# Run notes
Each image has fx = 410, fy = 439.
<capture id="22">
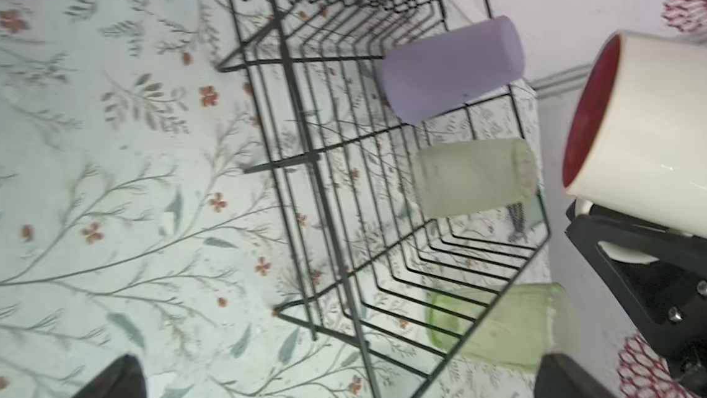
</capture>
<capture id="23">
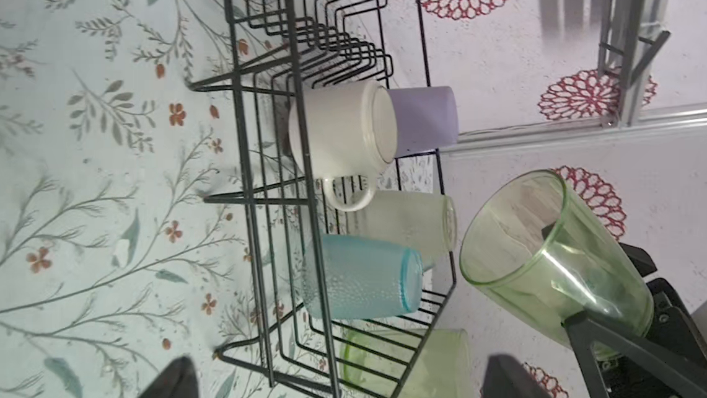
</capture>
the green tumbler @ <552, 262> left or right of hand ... right
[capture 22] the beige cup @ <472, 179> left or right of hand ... right
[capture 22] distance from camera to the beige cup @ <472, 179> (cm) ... 42.5
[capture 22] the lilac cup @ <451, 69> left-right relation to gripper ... right
